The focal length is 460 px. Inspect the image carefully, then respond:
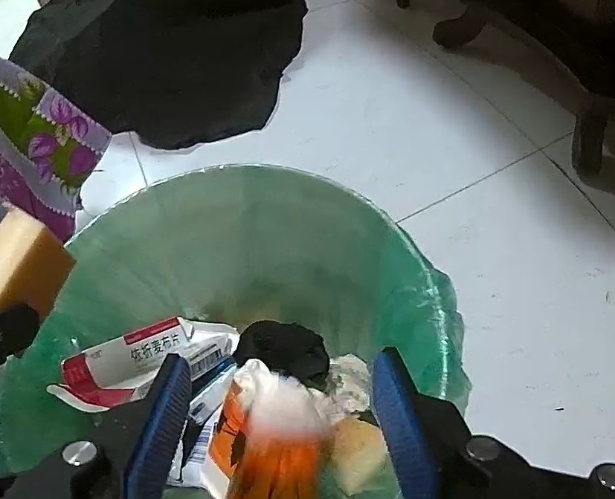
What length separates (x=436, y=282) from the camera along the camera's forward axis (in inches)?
8.10

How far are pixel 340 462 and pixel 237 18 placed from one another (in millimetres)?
1092

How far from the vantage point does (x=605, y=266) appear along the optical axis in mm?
707

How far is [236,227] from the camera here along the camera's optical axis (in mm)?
294

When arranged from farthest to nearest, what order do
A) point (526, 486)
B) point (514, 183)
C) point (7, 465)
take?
point (514, 183)
point (7, 465)
point (526, 486)

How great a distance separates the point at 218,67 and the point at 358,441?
96.0 centimetres

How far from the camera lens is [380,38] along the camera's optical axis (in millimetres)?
1127

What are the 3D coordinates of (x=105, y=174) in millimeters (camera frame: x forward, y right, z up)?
(964, -458, 174)

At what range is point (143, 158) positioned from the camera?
97.5 cm

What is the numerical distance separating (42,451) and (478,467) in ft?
0.741

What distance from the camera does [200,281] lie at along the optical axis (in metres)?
0.316

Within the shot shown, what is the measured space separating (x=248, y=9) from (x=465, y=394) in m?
1.144

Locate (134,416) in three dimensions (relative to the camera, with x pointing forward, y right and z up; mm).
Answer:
(87, -36, -35)

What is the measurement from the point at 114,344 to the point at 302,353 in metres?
0.123

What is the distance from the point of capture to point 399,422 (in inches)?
3.64

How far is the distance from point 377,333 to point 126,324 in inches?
6.63

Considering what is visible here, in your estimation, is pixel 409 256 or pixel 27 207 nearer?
pixel 409 256

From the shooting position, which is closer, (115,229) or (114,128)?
(115,229)

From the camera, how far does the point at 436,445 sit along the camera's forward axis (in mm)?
79

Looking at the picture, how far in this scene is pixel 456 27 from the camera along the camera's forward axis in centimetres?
101.4

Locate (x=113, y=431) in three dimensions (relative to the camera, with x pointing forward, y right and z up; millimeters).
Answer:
(82, -39, -37)

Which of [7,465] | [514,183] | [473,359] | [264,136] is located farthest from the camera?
[264,136]

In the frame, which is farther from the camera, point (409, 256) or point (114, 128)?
point (114, 128)
